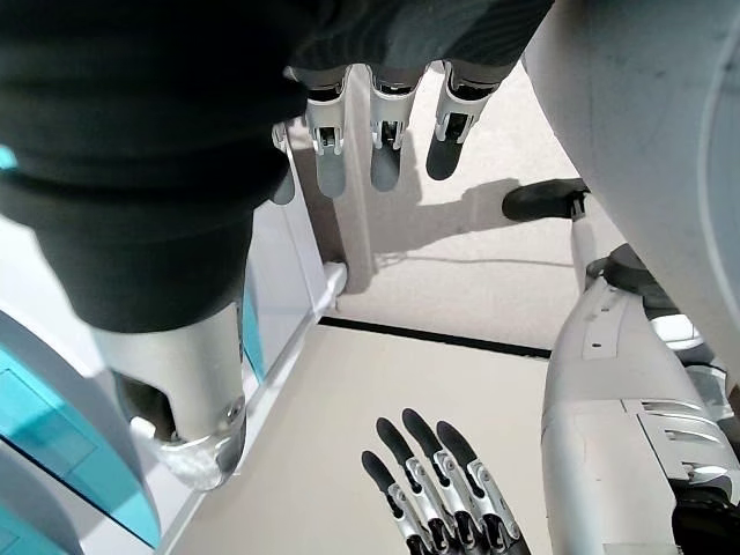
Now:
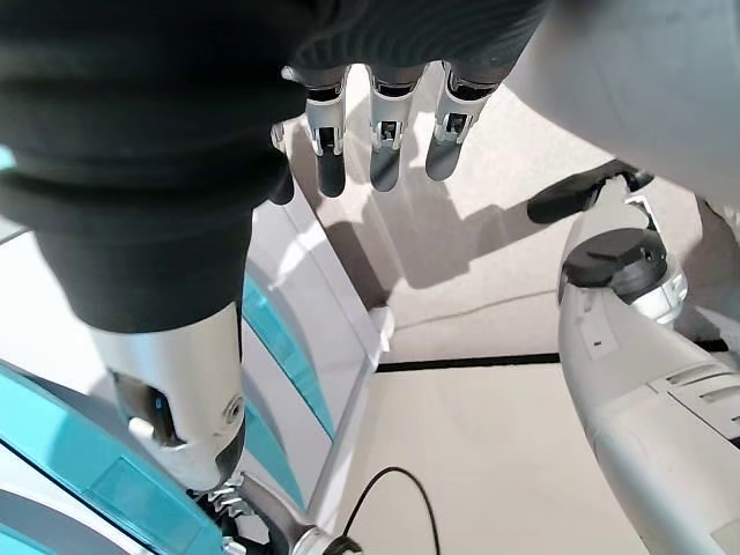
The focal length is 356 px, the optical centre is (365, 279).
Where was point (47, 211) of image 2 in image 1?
on the gripper
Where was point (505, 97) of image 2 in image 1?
[517, 80]
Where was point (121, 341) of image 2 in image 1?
on the gripper
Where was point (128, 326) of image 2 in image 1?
on the gripper
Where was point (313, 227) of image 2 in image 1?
hidden
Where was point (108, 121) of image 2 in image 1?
on the gripper
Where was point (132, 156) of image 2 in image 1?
on the gripper
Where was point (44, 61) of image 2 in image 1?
on the gripper
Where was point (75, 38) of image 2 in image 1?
on the gripper
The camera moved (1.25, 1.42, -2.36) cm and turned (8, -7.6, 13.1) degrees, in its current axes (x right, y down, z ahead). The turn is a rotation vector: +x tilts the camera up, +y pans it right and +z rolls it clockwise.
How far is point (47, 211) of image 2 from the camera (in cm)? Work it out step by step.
In image 1: it moves with the camera, so can't triangulate
Depth ~ 4.9 cm
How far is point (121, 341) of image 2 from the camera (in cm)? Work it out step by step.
In image 1: it moves with the camera, so can't triangulate
Depth ~ 6.2 cm
